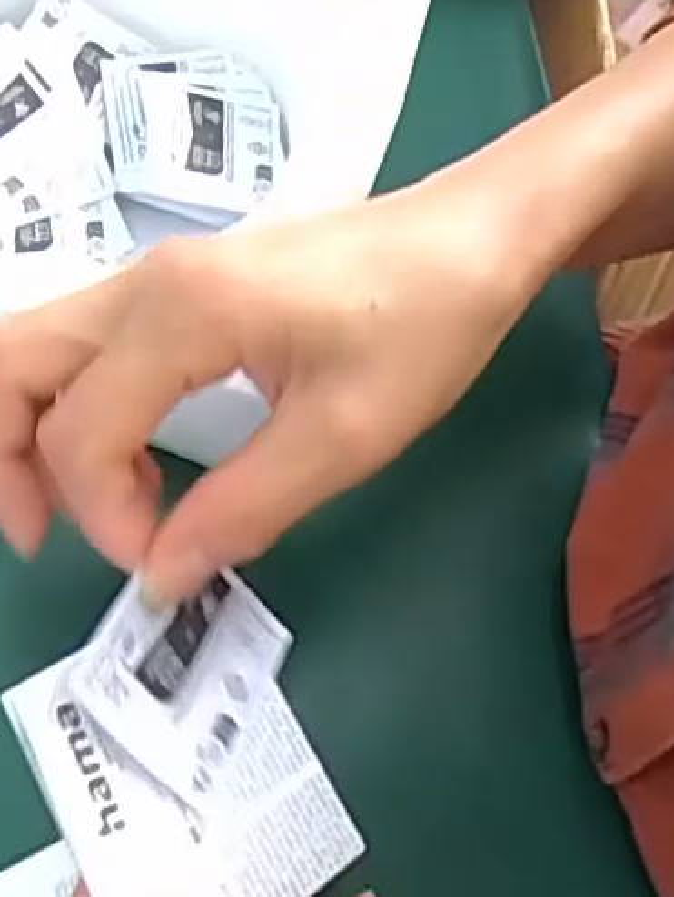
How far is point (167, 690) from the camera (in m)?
0.265
